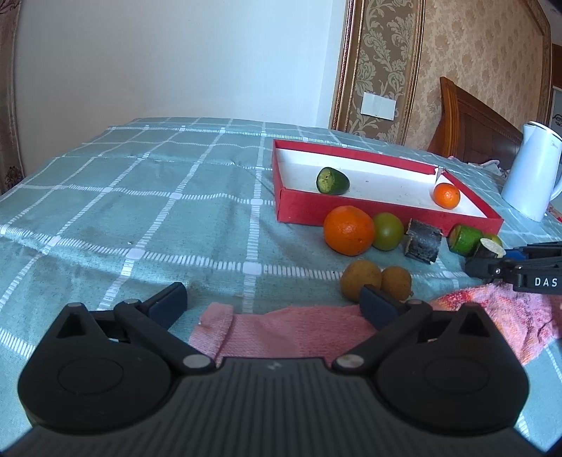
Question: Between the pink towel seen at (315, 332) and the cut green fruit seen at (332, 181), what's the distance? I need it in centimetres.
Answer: The direct distance between the pink towel seen at (315, 332) and the cut green fruit seen at (332, 181) works out to 19.4 centimetres.

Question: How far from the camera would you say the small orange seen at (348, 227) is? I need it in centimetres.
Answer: The distance from the camera to the small orange seen at (348, 227) is 19.5 centimetres.

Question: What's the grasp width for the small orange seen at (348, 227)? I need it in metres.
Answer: The real width of the small orange seen at (348, 227) is roughly 0.043 metres.

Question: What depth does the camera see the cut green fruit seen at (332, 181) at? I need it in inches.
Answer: The z-distance from the camera to the cut green fruit seen at (332, 181) is 11.2 inches.

